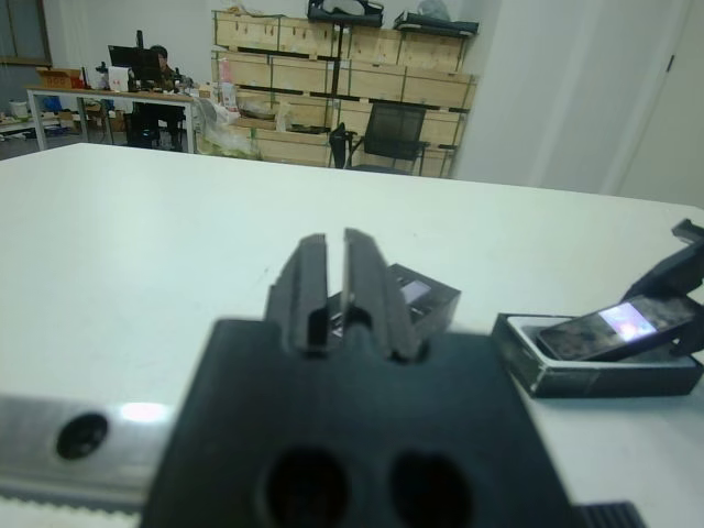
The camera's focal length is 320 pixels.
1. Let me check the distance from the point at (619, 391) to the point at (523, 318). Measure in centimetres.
6.2 centimetres
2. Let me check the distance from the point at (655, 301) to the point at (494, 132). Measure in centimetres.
324.4 centimetres
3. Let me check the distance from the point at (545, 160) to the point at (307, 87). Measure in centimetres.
229.8 centimetres
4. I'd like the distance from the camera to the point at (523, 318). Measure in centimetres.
20.9 centimetres
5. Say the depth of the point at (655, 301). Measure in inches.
7.4 inches
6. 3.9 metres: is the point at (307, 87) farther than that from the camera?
no
